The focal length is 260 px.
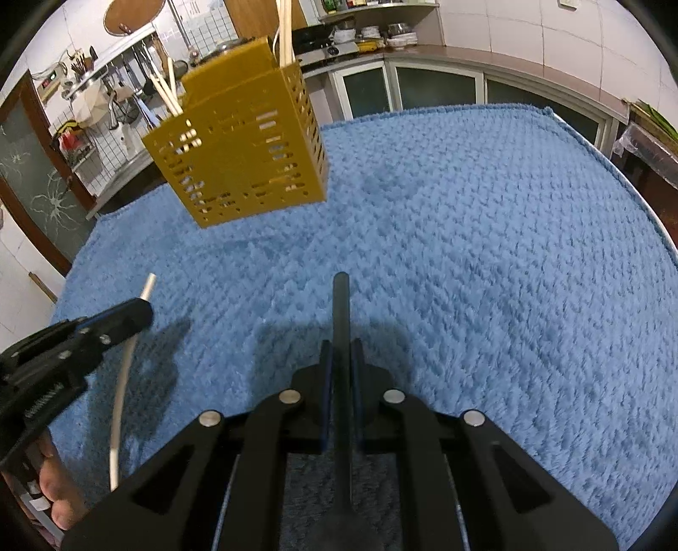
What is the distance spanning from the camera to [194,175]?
0.208 meters

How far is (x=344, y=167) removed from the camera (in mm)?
266

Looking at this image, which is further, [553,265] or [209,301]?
[209,301]

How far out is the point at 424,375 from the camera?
0.422 ft

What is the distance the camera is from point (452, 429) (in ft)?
0.224

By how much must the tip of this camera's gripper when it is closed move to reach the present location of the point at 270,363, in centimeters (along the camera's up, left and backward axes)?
(-1.6, 4.4, -2.4)

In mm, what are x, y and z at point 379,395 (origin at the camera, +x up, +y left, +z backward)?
(-41, -14, -85)

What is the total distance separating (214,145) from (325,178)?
11.4 centimetres

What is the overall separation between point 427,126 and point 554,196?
0.194m

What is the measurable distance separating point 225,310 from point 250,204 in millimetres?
112

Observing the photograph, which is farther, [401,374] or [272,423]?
[401,374]

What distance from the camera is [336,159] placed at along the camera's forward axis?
28.1cm

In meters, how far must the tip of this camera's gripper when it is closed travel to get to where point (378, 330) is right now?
0.031

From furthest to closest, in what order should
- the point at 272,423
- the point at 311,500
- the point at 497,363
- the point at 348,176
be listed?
the point at 348,176, the point at 497,363, the point at 311,500, the point at 272,423

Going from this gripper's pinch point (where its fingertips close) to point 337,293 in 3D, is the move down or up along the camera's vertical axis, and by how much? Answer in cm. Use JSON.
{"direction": "up", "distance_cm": 2.8}

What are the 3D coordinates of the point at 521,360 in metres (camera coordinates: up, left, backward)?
(-0.047, -0.103, -0.117)

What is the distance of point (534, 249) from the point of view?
15.5 centimetres

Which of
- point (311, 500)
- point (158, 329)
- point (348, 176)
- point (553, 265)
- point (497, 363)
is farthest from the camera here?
point (348, 176)

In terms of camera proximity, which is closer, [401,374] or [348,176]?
[401,374]

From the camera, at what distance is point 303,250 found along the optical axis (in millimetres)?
203

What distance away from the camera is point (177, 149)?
183 mm

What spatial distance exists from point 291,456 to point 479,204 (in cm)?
22.7

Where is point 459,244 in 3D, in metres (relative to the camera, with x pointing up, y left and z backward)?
(0.024, -0.086, -0.173)

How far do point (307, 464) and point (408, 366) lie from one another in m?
0.078

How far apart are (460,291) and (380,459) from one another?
10.9 centimetres

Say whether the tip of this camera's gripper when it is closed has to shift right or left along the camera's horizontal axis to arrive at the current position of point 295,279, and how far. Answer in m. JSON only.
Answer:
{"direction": "left", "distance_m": 0.033}

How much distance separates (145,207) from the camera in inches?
14.80
